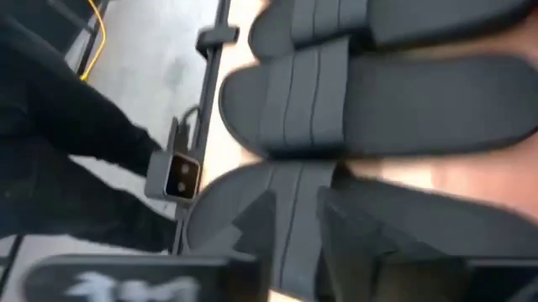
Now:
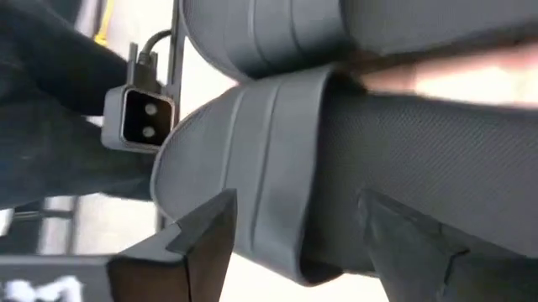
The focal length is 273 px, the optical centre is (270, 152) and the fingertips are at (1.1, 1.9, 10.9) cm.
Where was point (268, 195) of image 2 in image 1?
[290, 242]
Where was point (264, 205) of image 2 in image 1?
[290, 248]
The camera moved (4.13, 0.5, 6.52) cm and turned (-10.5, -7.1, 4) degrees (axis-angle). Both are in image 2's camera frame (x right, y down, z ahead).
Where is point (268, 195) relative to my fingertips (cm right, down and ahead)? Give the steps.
Match in image 1: (290, 242)
Lens distortion: small
With the camera's turn undone = (290, 242) rotated by (10.5, 7.1, -4) degrees = (327, 187)
Parallax in x = 327 - 268 = 59 px
Pixels from centre = 327 - 270 = 57 px
Depth = (focal length * move right - pixels from centre * move ahead) / parallax = (273 * 4.13 - 57 * 6.52) / 59 = (1127.49 - 371.64) / 59 = 755.85 / 59 = 12.8 cm
Right of the camera = (x - centre x) * depth / focal length = (268 - 270) * 12.8 / 273 = -0.1 cm
Down from the camera = (y - centre y) * depth / focal length = (195 - 152) * 12.8 / 273 = 2.0 cm
Offset = (right, down, depth) - fingertips = (-0.1, 2.0, 12.8) - (1.1, 1.9, 10.9) = (-1.2, 0.1, 1.9) cm
Is that point where the fingertips would close? no
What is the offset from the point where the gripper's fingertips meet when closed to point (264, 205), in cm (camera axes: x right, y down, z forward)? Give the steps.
Match in image 1: (290, 248)
Lens distortion: small
With the camera's turn undone = (290, 248) rotated by (10.5, 7.1, -4) degrees = (328, 193)
Parallax in x = 328 - 264 = 64 px
Pixels from centre = 328 - 270 = 58 px
Depth = (focal length * move right - pixels from centre * move ahead) / parallax = (273 * 4.13 - 58 * 6.52) / 64 = (1127.49 - 378.16) / 64 = 749.33 / 64 = 11.7 cm
Right of the camera = (x - centre x) * depth / focal length = (264 - 270) * 11.7 / 273 = -0.3 cm
Down from the camera = (y - centre y) * depth / focal length = (205 - 152) * 11.7 / 273 = 2.3 cm
Offset = (right, down, depth) - fingertips = (-0.3, 2.3, 11.7) - (1.1, 1.9, 10.9) = (-1.4, 0.4, 0.8) cm
Is that point where the fingertips would close? maybe
